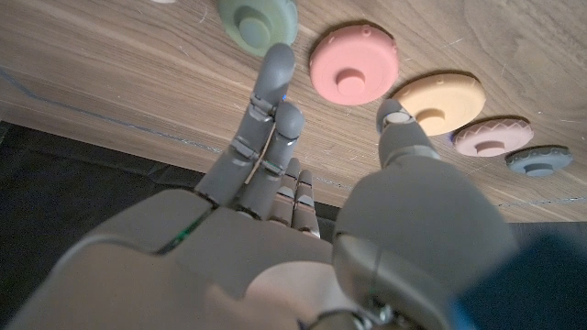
The depth of pixel (169, 104) exceeds that of the green disc at (259, 21) by 18 cm.
The depth of pixel (86, 106) exceeds that of pixel (359, 72) by 20 cm.
The depth of pixel (104, 214) exceeds that of pixel (99, 83) by 27 cm.
Measured in 3D, the distance from pixel (169, 104) to pixel (436, 95) is 37 cm.
Pixel (445, 57) is at a depth of 19 cm.
